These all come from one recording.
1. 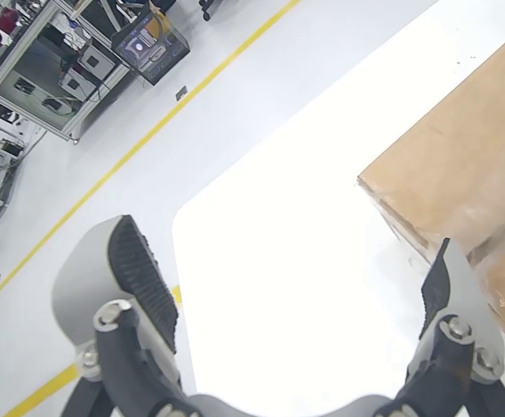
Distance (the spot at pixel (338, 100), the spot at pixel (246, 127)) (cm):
127
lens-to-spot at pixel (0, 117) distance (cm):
532
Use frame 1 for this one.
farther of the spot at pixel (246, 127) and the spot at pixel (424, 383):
spot at pixel (246, 127)
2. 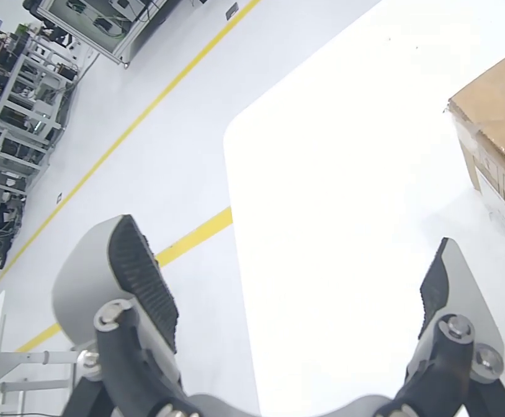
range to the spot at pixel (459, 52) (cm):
37
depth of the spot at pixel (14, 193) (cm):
460
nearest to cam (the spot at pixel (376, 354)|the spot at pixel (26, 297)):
spot at pixel (376, 354)
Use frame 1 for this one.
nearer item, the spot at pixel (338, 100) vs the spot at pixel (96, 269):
spot at pixel (96, 269)
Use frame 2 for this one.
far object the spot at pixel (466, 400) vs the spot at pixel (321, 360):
spot at pixel (321, 360)
